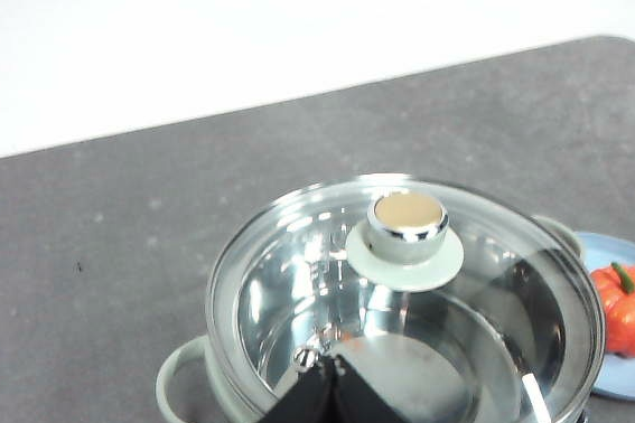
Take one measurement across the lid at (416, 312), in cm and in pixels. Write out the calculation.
Actual size: about 23.9 cm
Edges: (216, 263), (601, 358)
Apparent size = sqrt((601 - 216)^2 + (358 - 263)^2) = 397 px
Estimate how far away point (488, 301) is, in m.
0.38
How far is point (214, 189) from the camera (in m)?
0.64
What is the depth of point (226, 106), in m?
0.80
